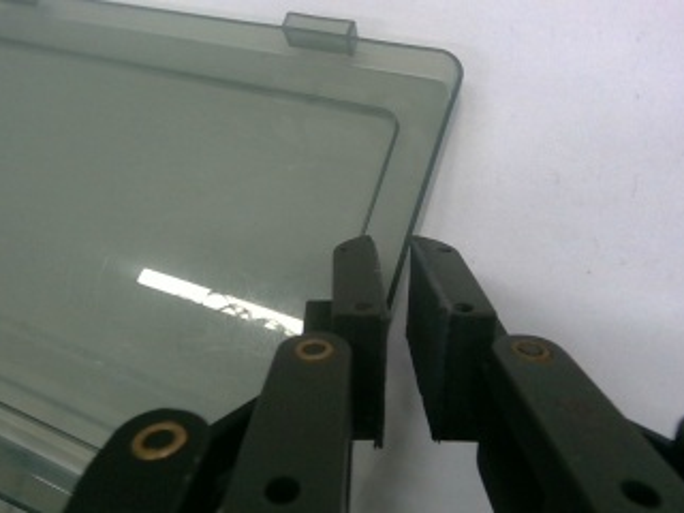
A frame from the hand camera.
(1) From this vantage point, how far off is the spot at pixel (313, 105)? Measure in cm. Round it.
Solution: 13 cm.
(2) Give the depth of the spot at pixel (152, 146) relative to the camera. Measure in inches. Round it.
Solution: 6 in.
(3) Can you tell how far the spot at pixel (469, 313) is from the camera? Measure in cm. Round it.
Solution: 7 cm.
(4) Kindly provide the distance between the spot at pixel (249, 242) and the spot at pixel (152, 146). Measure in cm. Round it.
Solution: 5 cm.
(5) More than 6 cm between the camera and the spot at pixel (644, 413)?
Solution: Yes.
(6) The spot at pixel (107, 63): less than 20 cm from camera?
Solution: Yes.
